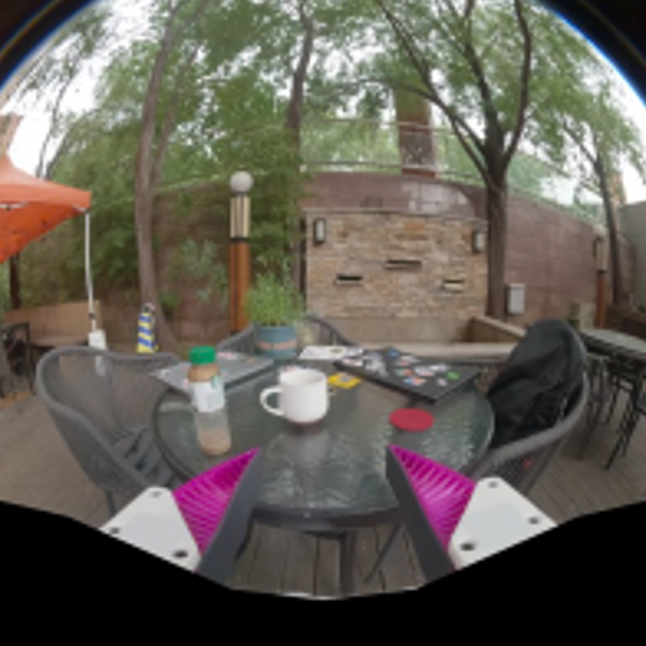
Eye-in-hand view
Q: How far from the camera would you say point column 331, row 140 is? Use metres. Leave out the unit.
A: 3.41
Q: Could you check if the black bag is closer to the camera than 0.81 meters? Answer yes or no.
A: yes
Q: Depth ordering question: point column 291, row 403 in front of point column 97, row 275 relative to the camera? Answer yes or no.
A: yes
